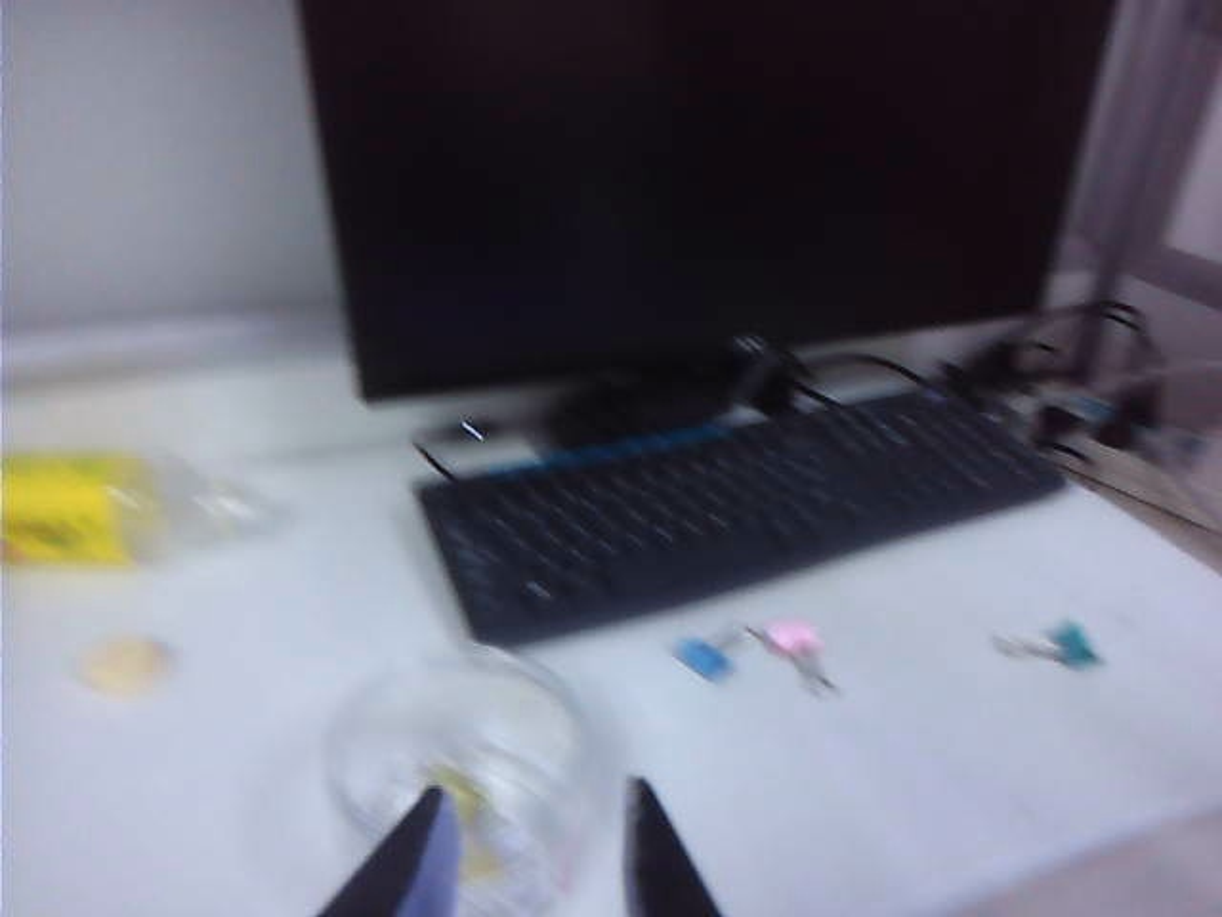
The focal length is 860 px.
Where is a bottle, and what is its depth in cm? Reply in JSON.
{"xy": [79, 507], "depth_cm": 49.3}
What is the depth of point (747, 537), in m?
0.54
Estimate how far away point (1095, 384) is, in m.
0.84
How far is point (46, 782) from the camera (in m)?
0.39
